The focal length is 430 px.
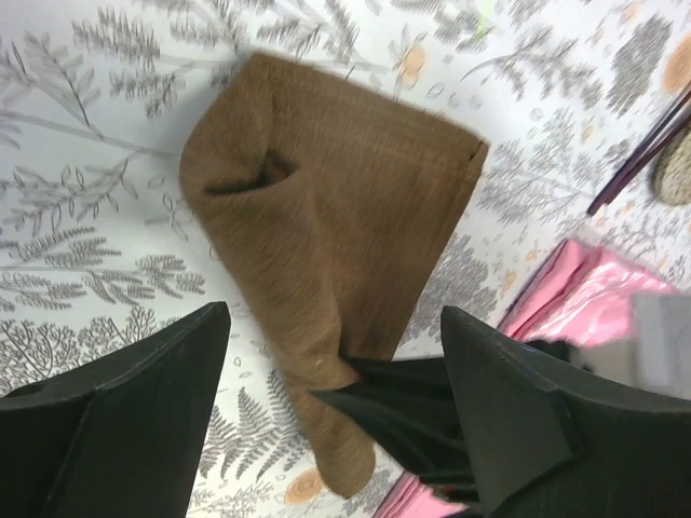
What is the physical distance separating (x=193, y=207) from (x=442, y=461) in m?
0.17

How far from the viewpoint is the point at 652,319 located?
14.8cm

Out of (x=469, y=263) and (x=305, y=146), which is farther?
(x=469, y=263)

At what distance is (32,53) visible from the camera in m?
0.13

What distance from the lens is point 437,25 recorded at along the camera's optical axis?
0.19 meters

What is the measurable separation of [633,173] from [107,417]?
409 mm

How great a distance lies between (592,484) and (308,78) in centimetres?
16.2

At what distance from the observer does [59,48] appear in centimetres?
13.0

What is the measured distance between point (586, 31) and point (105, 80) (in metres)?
0.26

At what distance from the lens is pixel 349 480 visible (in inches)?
10.84

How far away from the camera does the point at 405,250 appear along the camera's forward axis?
0.25 meters

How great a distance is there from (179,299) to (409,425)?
0.13 metres

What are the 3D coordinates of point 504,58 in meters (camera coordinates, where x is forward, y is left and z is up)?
(0.222, -0.089, 0.108)

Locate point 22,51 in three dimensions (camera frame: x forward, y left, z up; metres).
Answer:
(0.126, 0.095, 0.064)

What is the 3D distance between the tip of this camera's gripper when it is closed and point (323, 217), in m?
0.07

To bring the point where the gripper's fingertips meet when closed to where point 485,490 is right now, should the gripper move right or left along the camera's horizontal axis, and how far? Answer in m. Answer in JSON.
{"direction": "right", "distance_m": 0.039}

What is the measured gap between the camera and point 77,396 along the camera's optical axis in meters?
0.07

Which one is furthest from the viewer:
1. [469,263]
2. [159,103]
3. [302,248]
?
[469,263]

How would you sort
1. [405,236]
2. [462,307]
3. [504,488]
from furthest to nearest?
1. [462,307]
2. [405,236]
3. [504,488]

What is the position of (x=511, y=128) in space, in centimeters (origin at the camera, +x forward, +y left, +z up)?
(25.1, -10.4, 8.0)

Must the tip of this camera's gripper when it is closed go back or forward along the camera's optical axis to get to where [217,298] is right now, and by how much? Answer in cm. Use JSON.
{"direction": "forward", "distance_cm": 5.5}

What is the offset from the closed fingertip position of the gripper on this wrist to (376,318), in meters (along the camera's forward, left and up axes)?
(0.115, -0.026, -0.017)

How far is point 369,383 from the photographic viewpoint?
0.22 m

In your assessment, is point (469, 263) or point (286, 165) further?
point (469, 263)

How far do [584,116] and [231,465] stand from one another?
328mm

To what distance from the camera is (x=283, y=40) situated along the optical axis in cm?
16.2

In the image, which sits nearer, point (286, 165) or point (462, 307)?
point (286, 165)
